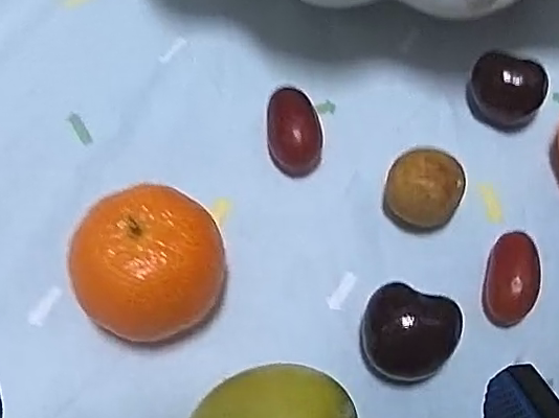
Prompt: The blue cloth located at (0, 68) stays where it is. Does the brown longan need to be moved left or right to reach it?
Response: left

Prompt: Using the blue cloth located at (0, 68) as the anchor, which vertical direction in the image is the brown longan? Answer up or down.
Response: down

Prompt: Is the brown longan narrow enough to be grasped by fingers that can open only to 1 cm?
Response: no

